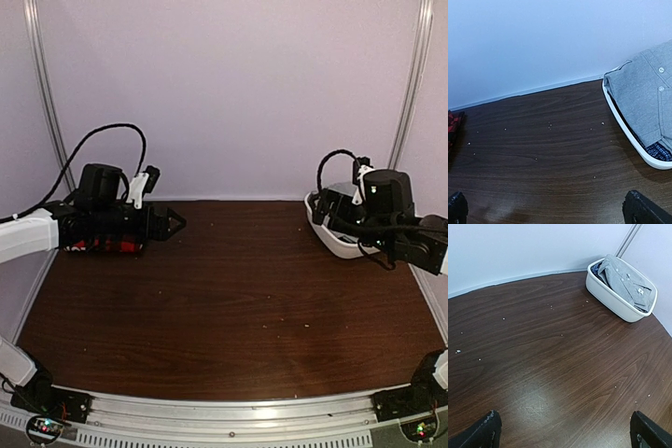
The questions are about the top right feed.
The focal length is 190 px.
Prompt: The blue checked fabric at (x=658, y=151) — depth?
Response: 31.0 cm

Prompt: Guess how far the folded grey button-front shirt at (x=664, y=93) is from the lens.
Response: 33.5 cm

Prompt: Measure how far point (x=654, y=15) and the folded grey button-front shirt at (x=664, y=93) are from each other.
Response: 23.5 cm

